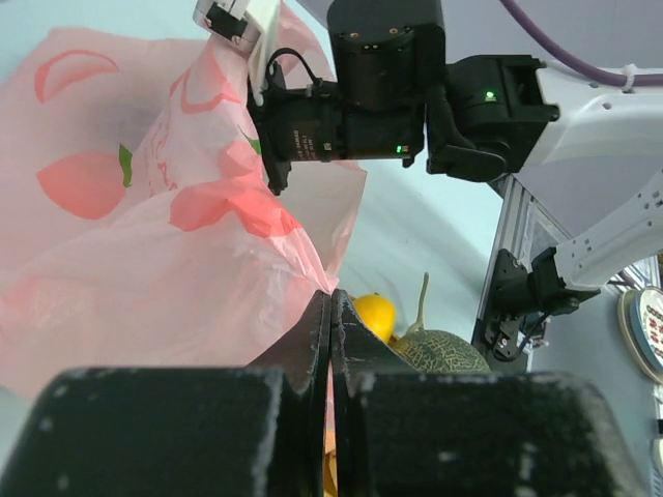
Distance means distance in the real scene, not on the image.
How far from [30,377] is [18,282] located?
0.253ft

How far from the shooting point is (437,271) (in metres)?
0.62

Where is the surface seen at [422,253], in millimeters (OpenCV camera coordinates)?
(133, 2, 620)

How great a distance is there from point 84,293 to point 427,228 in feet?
1.59

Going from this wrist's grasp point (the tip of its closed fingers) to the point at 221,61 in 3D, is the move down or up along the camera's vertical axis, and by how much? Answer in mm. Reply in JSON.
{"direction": "up", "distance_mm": 144}

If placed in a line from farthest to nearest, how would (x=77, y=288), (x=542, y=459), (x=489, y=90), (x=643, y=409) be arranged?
1. (x=643, y=409)
2. (x=77, y=288)
3. (x=489, y=90)
4. (x=542, y=459)

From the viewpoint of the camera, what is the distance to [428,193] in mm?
684

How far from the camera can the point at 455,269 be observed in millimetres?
648

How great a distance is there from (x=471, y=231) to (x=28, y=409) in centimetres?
64.2

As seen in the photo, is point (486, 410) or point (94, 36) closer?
point (486, 410)

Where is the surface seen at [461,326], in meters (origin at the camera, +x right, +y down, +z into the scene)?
(0.189, 0.112, 0.606)

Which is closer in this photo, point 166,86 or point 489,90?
point 489,90

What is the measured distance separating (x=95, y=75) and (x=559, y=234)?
2.886ft

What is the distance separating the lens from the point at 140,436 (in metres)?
0.03

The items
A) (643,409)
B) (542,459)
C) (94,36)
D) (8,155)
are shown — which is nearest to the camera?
(542,459)

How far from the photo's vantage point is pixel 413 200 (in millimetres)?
656

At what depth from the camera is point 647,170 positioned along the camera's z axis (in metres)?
0.74

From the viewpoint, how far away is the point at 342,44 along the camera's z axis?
9.34 inches

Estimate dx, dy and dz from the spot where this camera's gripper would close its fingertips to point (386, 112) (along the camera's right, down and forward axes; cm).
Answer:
(3.9, -11.8, 14.2)

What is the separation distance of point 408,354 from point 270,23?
12.46 inches

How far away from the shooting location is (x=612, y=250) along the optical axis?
471 millimetres

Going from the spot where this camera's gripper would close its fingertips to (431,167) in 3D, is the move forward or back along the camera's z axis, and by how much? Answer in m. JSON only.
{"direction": "forward", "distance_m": 0.160}

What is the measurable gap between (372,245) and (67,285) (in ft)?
1.20

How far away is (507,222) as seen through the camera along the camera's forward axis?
77.6cm

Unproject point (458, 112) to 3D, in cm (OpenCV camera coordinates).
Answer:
(8.9, -10.0, 29.0)

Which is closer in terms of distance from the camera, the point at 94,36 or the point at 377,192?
the point at 94,36

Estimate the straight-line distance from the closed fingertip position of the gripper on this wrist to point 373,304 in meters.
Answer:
0.31
